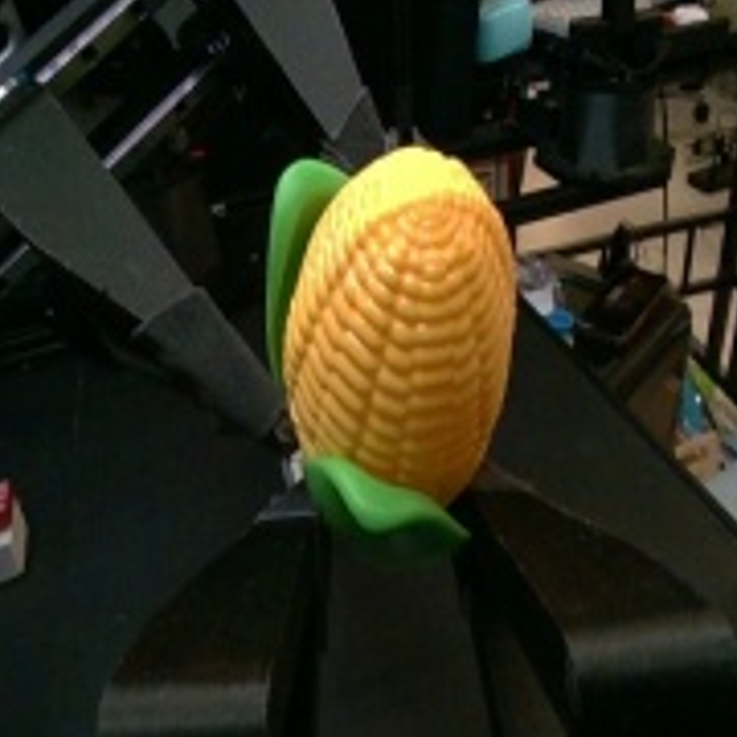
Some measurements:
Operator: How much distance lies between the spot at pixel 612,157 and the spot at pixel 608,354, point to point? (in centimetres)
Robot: 23.7
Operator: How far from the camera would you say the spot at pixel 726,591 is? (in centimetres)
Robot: 35.4
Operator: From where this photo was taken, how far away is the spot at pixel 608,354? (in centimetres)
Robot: 91.5
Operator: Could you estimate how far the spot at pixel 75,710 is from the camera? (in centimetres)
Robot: 33.3
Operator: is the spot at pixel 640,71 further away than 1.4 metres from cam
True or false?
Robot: false
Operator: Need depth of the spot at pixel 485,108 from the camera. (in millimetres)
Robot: 993
